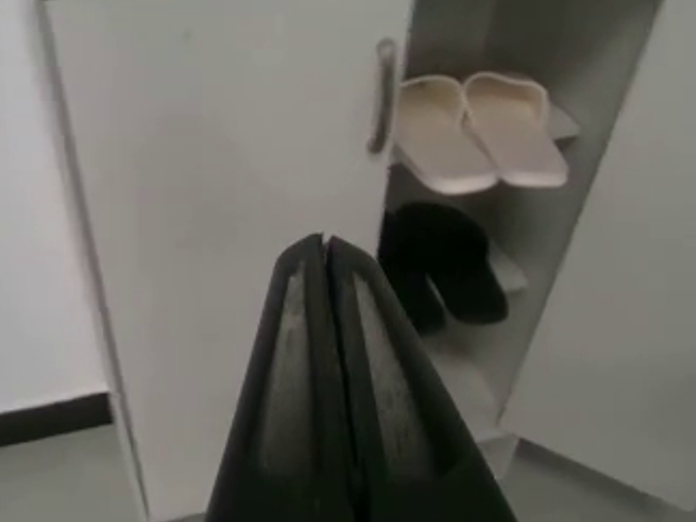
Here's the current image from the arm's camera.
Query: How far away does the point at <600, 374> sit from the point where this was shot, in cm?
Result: I'd say 82.3 cm.
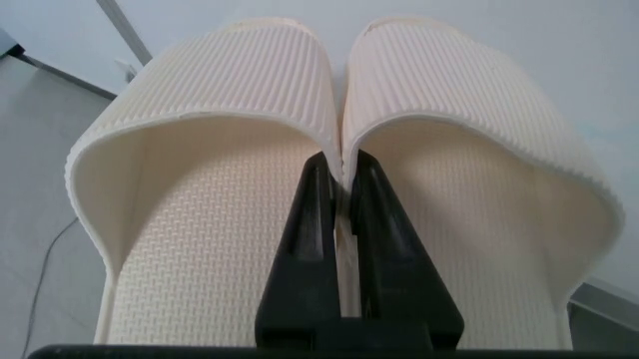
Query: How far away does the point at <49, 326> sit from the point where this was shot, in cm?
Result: I'd say 104.5 cm.
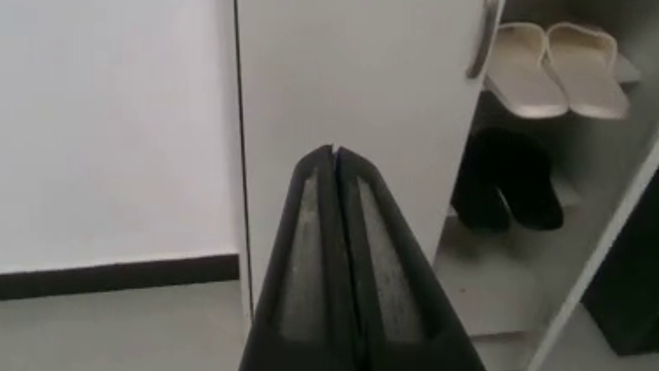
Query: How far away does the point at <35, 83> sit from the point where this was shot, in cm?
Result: I'd say 80.0 cm.
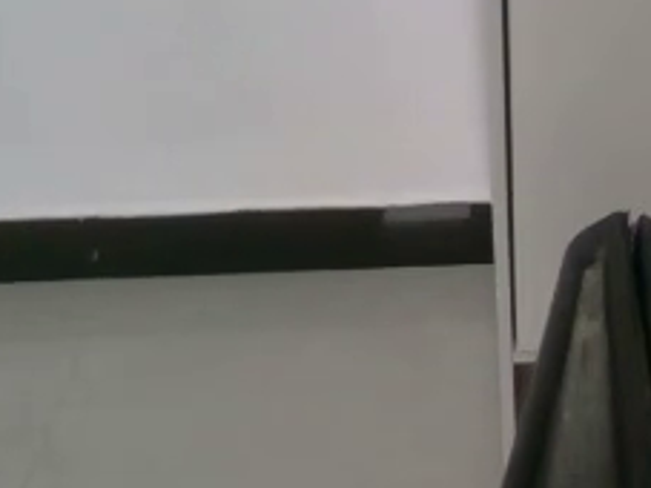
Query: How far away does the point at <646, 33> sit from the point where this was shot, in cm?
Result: I'd say 48.5 cm.
